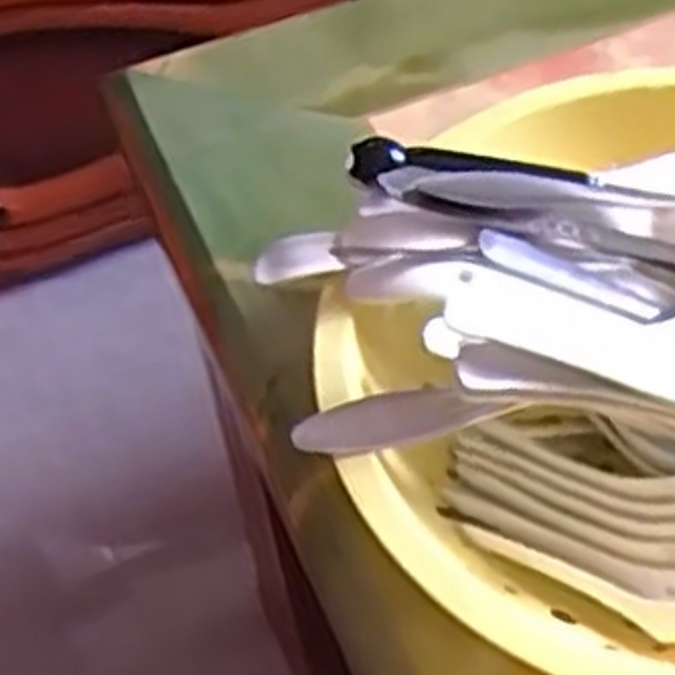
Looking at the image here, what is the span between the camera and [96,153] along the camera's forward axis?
1080 millimetres

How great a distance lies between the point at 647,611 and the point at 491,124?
191 millimetres

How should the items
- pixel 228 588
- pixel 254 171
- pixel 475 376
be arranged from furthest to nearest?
1. pixel 228 588
2. pixel 254 171
3. pixel 475 376

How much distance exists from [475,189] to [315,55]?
19.4 centimetres

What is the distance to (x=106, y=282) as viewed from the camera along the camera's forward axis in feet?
3.912

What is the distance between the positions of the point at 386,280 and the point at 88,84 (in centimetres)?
65.4

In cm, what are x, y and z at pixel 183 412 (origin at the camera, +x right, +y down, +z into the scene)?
(-12.5, 5.9, 110.6)

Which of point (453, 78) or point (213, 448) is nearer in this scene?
point (453, 78)

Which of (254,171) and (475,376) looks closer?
(475,376)

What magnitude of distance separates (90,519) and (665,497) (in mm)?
725

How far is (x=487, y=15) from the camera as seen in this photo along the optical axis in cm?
62.8

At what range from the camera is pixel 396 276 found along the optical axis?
43.1cm

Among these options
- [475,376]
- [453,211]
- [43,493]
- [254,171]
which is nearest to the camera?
[475,376]

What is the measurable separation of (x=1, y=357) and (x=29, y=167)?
18.1 centimetres

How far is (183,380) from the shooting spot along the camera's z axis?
1123 mm

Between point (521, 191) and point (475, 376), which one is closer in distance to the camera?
point (475, 376)

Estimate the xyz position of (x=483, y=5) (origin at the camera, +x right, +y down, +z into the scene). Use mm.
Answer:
(73, -167, 633)

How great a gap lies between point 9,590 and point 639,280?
725 mm

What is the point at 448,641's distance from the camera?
42.8 cm

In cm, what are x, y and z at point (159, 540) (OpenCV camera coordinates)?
(-13.3, 15.1, 103.3)

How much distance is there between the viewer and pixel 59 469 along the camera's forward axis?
3.639 feet

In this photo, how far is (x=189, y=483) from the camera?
1.060 metres

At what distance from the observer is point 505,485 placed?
1.423ft
